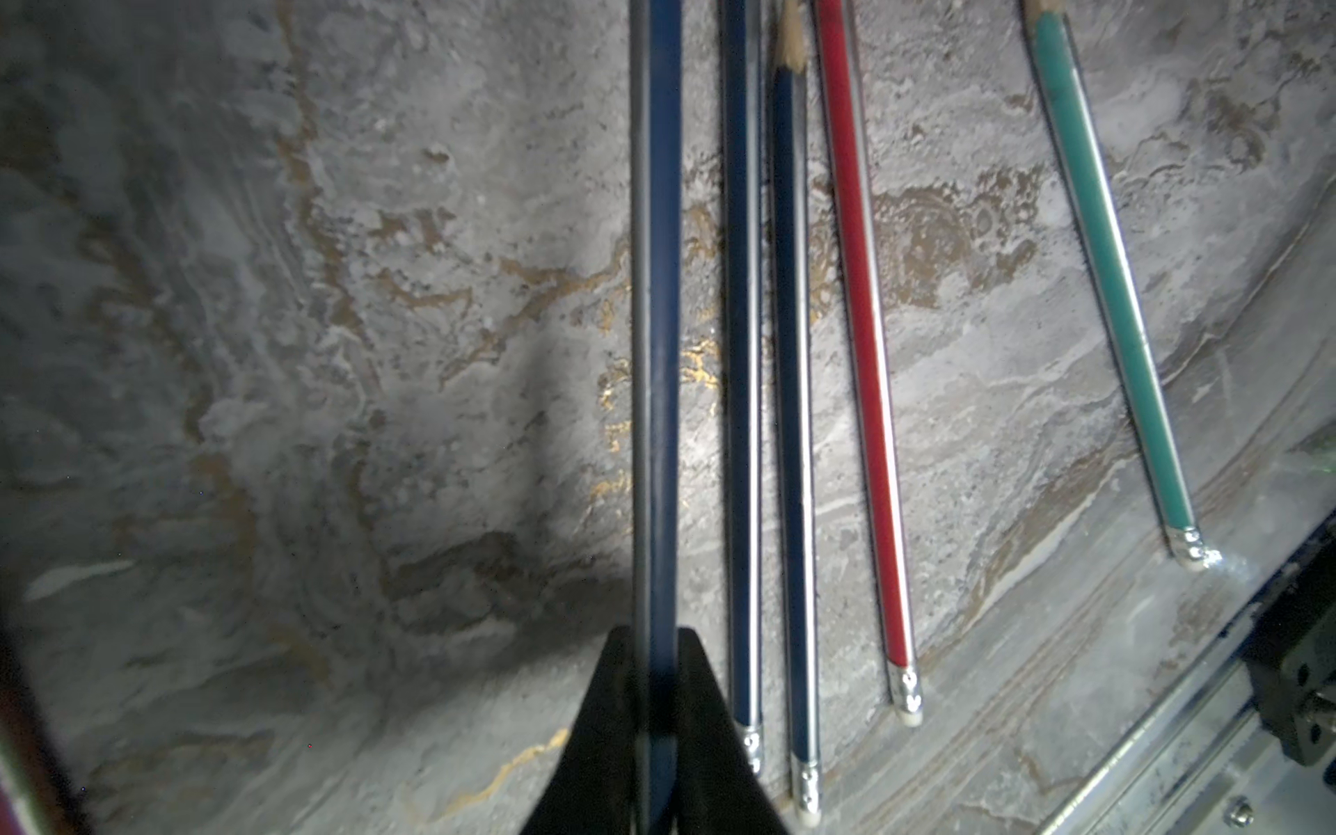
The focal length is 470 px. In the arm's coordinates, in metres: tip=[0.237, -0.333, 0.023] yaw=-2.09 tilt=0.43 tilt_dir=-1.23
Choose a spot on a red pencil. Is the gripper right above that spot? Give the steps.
Red pencil: pixel (837, 39)
Spot straight below the gripper: (642, 622)
Error right in the image ≈ 0.038 m
Error up in the image ≈ 0.116 m
Image right, in the arm's axes = (cos(yaw), sin(yaw)) = (cos(-2.09), sin(-2.09)) = (-0.496, -0.868)
Image up, in the arm's axes = (-sin(yaw), cos(yaw)) = (0.868, -0.496)
Move = error right * image right + error up * image up = 0.038 * (-0.496, -0.868) + 0.116 * (0.868, -0.496) = (0.082, -0.091) m
Target = tip + move = (0.237, -0.333) + (0.082, -0.091) = (0.319, -0.424) m
Length of the move = sqrt(0.082^2 + (-0.091)^2) = 0.122 m
Lined up (within 0.02 m)? 0.122 >= 0.02, so no
